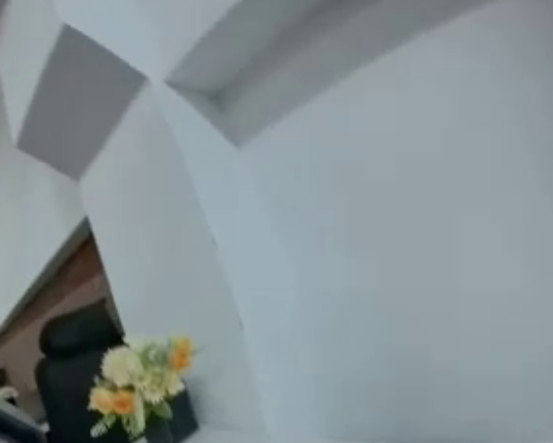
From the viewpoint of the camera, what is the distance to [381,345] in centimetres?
55.0

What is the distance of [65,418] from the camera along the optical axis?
656 mm

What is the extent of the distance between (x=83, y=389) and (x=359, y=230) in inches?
36.44

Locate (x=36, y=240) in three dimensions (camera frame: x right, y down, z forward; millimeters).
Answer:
(-1056, 13, 1052)

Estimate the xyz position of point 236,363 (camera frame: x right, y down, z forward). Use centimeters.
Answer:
(-5.8, 24.8, 48.8)

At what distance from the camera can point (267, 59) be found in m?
0.642

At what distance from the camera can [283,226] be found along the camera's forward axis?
2.111 ft

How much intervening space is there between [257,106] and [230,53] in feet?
0.390

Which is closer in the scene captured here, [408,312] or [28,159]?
[408,312]

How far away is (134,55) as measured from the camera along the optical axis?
0.563 m

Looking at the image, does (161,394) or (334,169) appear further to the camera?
(334,169)

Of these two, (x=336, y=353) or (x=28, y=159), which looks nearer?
(x=336, y=353)

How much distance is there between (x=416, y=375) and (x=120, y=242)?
0.689 metres

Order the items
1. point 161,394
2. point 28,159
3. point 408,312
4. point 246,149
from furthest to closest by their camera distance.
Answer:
1. point 28,159
2. point 246,149
3. point 408,312
4. point 161,394

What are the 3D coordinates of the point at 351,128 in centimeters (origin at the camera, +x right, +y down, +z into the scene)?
(13.7, -16.6, 58.0)

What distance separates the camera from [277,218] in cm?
64.9

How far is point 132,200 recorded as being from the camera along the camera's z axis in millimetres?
614

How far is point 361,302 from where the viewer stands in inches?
22.50

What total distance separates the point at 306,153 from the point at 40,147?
64.5 centimetres

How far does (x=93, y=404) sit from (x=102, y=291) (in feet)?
2.682

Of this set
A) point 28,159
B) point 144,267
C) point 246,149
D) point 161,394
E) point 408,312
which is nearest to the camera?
point 161,394

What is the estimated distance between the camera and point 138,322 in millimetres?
625

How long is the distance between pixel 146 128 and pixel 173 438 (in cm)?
62.8
